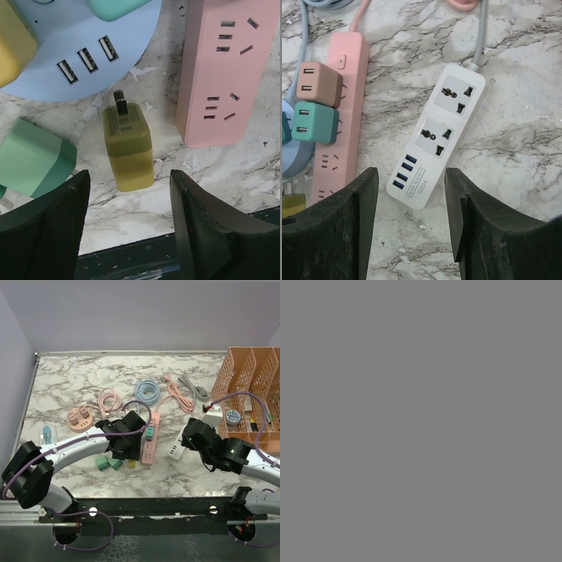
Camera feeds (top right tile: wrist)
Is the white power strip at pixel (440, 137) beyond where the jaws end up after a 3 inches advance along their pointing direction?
yes

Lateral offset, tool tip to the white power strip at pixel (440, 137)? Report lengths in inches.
1.0 inches to the right, more or less.

